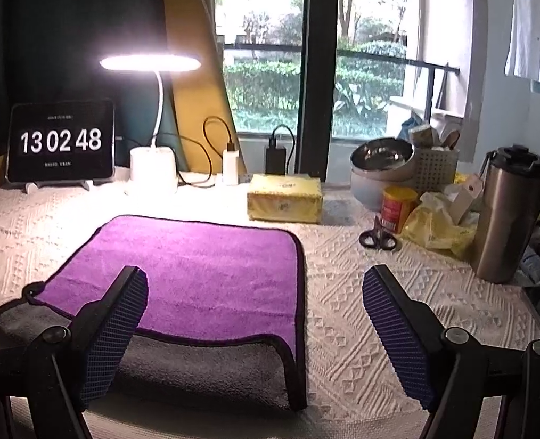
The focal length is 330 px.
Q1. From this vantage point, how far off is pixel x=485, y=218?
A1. Approximately 14.2 inches.

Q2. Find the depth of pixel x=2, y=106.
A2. Maybe 22.6 inches.

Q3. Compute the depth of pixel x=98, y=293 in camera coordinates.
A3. Approximately 12.8 inches.

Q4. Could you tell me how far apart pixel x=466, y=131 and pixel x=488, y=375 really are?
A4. Roughly 98.1 inches in a straight line.

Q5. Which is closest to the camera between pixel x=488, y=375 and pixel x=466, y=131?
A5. Pixel x=488, y=375, it seems.

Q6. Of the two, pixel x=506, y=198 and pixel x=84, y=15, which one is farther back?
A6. Pixel x=84, y=15 is the more distant one.

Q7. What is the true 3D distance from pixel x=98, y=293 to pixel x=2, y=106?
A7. 25.1 inches or so.

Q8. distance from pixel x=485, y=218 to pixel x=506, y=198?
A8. Just about 1.9 inches.

